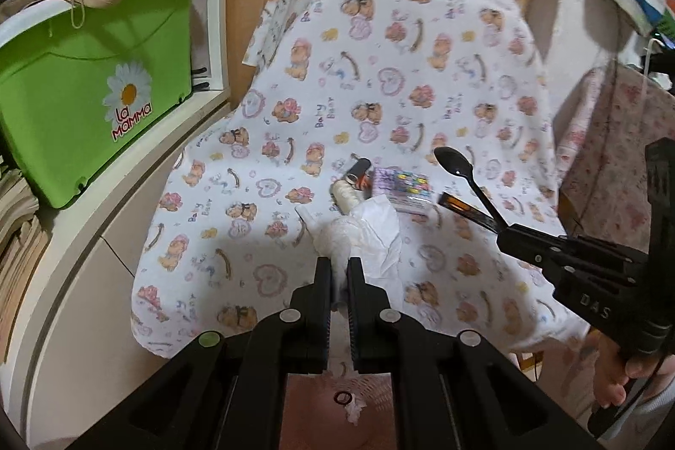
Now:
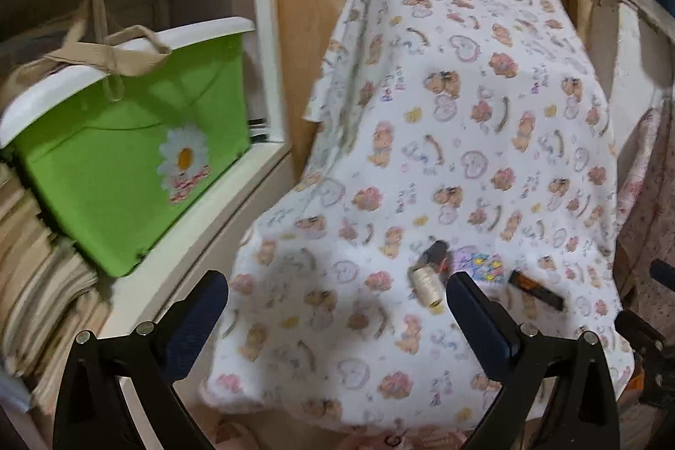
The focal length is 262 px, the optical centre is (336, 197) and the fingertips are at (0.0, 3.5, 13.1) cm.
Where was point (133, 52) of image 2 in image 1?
out of view
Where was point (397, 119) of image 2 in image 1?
[315, 38]
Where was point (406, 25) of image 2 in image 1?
out of view
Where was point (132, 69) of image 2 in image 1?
[94, 2]
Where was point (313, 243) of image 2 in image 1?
[239, 162]
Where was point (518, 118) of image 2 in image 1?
[433, 39]
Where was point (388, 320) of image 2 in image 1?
[307, 229]
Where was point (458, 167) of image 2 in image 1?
[374, 83]
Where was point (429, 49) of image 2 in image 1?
out of view
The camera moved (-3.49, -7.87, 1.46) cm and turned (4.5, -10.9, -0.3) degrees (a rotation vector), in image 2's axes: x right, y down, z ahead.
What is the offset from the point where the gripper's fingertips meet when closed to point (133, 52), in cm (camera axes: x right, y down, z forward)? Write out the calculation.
In image 1: out of view, so can't triangulate
Estimated depth: about 16.7 cm
Right of the camera: about -19.7 cm
Down from the camera: about -14.0 cm
From the fingertips = (right, down, depth) - fingertips = (-19.7, -14.0, 16.7) - (0.0, 3.5, 13.1) = (-19.7, -17.5, 3.6) cm
Would closing now pinch that exact spot? no
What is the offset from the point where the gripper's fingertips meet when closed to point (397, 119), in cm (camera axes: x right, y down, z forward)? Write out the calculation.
In image 1: (315, 38)
Lens distortion: too large to triangulate
Estimated depth: about 24.9 cm
Right of the camera: about 6.2 cm
Down from the camera: about -7.7 cm
From the fingertips = (right, down, depth) - fingertips = (6.2, -7.7, 24.9) - (0.0, 3.5, 13.1) = (6.2, -11.2, 11.8) cm
Would closing now pinch that exact spot? no
